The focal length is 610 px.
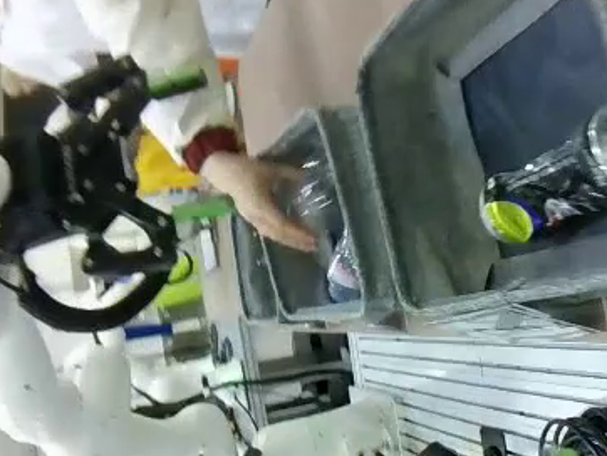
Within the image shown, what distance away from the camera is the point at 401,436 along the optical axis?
1057 millimetres

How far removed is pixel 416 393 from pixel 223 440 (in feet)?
1.13

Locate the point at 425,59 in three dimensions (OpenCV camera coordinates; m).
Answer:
(0.104, -0.150, 0.517)

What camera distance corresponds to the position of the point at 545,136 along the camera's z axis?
41.2 centimetres

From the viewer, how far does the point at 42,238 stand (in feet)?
1.27

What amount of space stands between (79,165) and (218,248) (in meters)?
2.21

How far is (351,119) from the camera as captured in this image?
1.976 ft

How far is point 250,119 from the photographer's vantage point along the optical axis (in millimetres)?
1273

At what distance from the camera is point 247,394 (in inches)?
94.56

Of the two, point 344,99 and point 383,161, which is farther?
point 344,99

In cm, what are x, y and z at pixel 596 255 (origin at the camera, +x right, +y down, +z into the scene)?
(19.1, 1.5, 36.8)

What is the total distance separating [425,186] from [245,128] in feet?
2.82

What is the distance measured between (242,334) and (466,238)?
1.91m

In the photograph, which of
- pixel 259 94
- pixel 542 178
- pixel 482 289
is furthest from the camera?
pixel 259 94

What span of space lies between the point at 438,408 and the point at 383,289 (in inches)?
16.69

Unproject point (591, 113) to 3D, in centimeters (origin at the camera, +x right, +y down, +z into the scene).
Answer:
(18.6, -8.0, 36.5)

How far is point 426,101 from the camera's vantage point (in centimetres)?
53.3

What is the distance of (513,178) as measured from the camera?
0.38m

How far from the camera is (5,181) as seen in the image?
35.0cm

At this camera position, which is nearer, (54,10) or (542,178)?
(542,178)

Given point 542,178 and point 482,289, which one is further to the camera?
point 482,289

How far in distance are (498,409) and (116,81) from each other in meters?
0.62

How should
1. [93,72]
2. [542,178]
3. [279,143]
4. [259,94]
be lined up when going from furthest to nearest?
[259,94] → [279,143] → [93,72] → [542,178]
